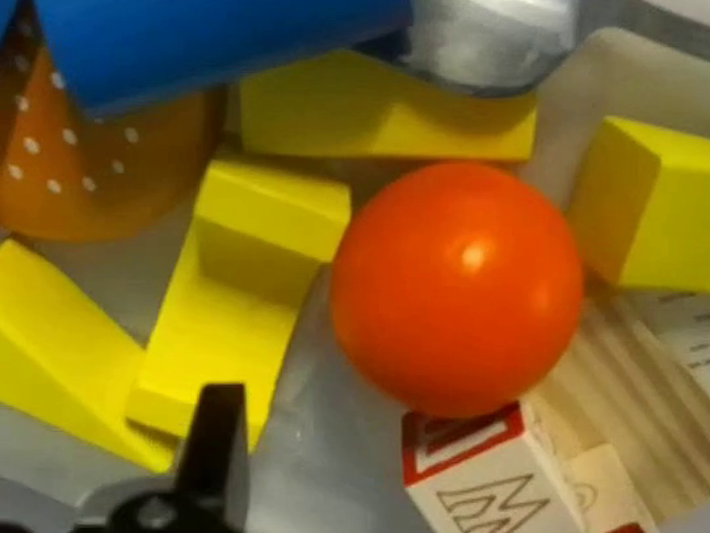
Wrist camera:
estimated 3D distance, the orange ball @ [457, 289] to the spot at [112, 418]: 0.081 meters
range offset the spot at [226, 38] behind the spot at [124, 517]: 0.045 meters
